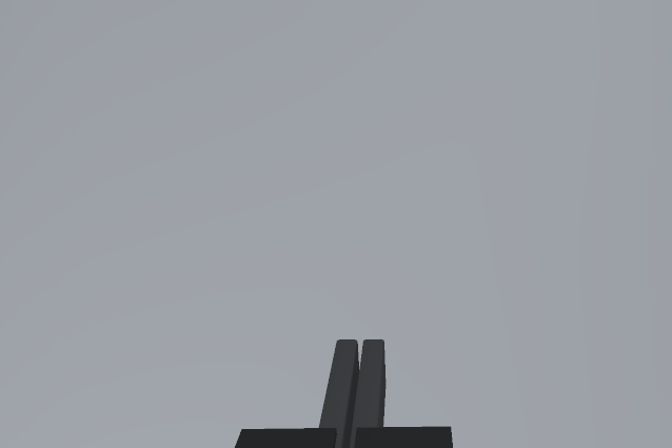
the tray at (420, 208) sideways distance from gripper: 0.013 m right
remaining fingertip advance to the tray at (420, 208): 0.052 m
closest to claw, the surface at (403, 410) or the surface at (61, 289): the surface at (403, 410)
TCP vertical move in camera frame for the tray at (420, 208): up
